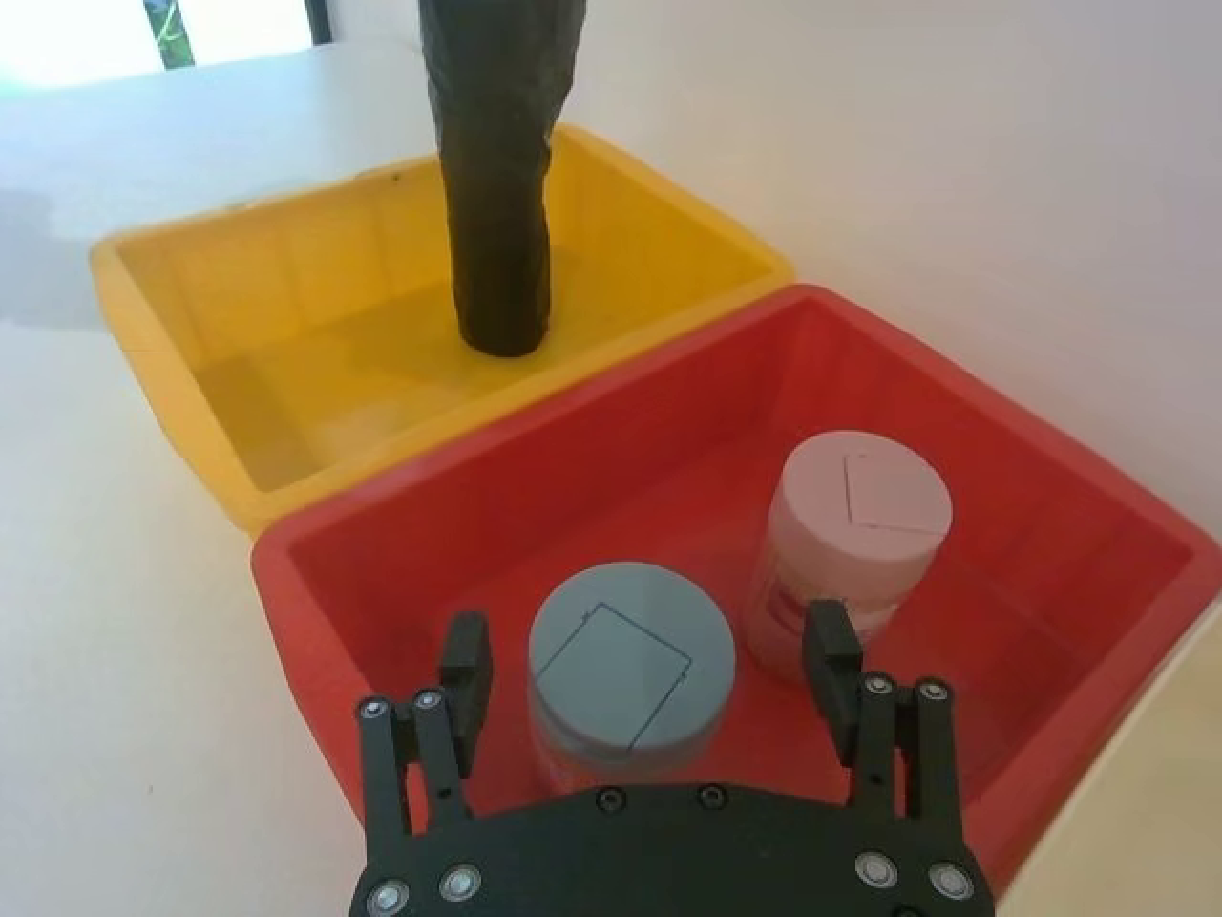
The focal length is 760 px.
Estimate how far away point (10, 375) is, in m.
0.348
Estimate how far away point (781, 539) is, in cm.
22.5
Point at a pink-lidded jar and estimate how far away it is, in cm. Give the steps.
Location: (860, 516)
Opposite edges: (768, 534), (914, 586)
Apparent span = √((914 - 768)² + (586 - 534)²) = 155 px
Real span ≈ 4.4 cm
Depth = focal length × real span / apparent span = 760 × 4.4 / 155 = 21.6 cm
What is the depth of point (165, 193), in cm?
46.2
